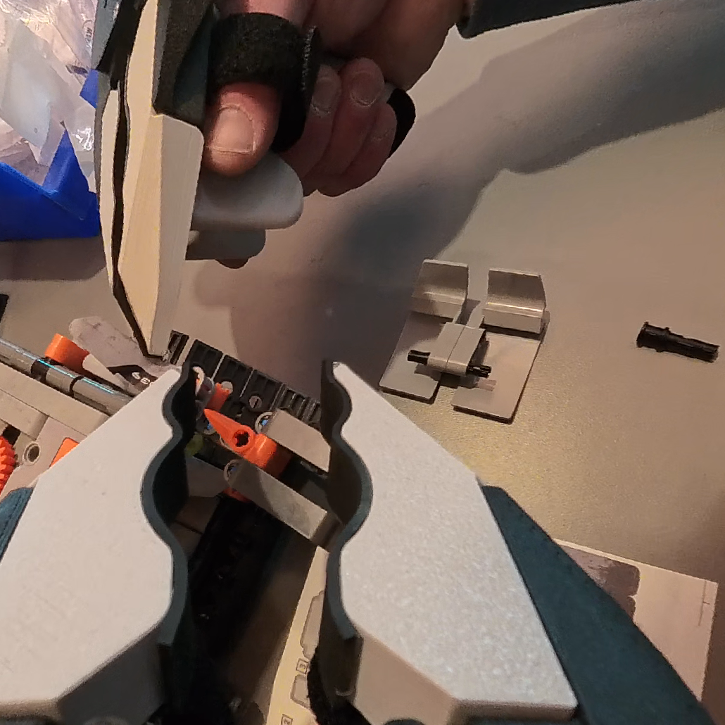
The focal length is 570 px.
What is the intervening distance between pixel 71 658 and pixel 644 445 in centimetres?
20.7

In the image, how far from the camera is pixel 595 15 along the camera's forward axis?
308mm

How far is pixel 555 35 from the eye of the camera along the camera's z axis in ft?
1.018

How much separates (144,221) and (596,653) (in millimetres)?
145

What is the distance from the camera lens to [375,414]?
113 millimetres

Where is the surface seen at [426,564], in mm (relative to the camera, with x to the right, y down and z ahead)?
(8, 29, 79)

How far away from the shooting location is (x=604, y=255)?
25.5 cm

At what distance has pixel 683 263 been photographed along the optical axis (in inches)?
9.63

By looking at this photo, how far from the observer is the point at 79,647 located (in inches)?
2.32

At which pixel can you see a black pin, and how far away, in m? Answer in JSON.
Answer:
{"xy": [677, 341], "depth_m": 0.227}

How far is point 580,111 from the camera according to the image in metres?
0.288

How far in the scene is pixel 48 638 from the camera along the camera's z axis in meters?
0.059

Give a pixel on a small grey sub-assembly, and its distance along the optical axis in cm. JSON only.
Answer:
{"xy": [465, 339], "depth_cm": 24.3}

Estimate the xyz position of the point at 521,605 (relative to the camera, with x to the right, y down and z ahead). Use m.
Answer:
(0.020, 0.032, 0.075)
